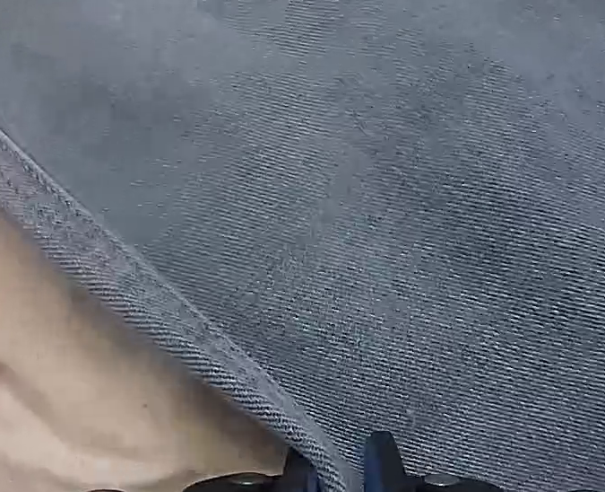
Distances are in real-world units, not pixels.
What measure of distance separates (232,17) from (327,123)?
0.048m

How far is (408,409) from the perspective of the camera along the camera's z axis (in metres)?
0.155

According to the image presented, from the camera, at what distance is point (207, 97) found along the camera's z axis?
0.183 metres

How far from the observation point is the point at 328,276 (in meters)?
0.166

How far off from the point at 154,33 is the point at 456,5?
9.2 centimetres

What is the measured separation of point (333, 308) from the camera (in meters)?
0.163

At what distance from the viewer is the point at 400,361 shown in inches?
6.23

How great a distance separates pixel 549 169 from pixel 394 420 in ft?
0.254

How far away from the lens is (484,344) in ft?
0.516

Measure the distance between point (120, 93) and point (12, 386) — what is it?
0.305 ft

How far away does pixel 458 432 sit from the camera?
152 millimetres

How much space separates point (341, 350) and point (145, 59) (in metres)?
0.104

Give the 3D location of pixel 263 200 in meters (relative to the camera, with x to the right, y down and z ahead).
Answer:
(-0.010, -0.012, 0.173)

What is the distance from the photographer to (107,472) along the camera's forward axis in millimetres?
169

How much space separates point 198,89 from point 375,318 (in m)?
0.082

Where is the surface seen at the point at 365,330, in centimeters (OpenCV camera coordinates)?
(1.5, 2.1, 16.1)

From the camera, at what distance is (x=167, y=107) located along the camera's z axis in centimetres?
18.4

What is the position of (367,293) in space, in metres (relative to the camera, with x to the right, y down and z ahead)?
(0.016, 0.012, 0.164)
